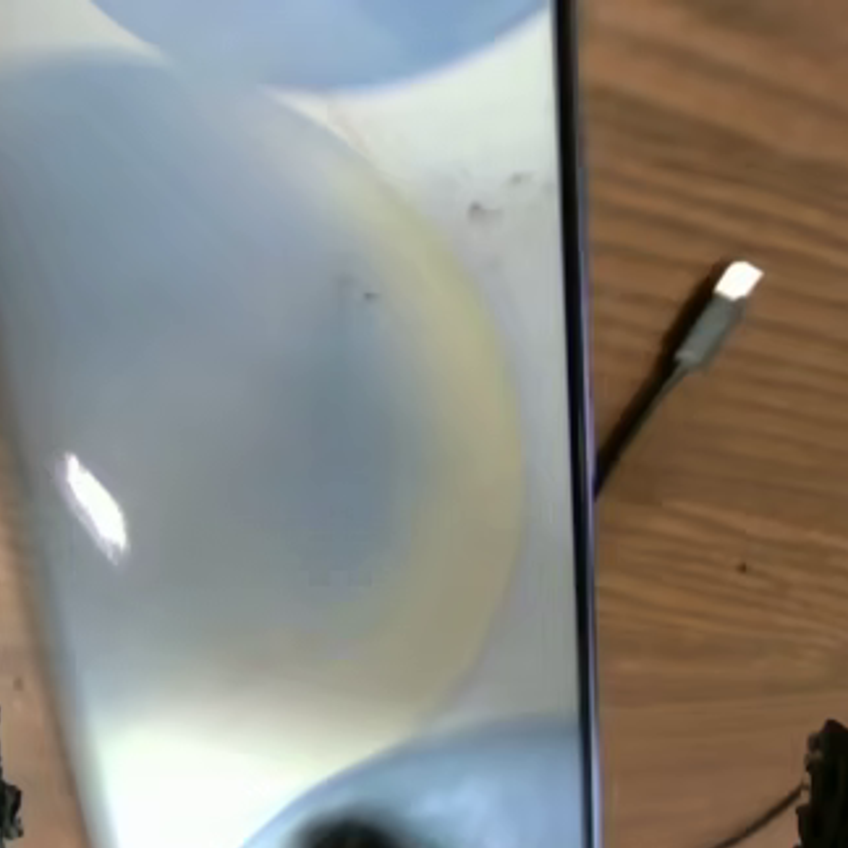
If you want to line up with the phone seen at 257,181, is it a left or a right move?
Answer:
Left
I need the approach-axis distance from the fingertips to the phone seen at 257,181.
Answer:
9.5 cm
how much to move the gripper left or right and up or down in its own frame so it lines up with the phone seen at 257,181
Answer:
Left 2.8 cm; up 5.1 cm
